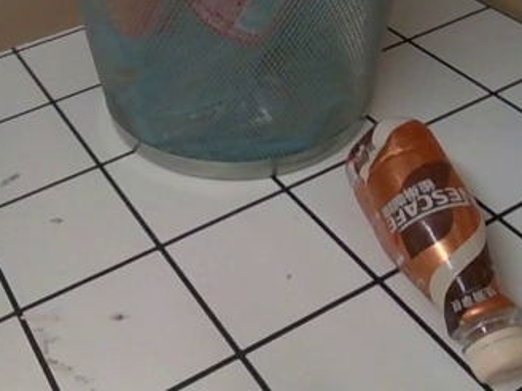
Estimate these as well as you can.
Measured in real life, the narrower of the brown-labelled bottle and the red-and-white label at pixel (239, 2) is the red-and-white label.
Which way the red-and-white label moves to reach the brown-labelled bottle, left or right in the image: right.
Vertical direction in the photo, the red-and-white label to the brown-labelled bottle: down.
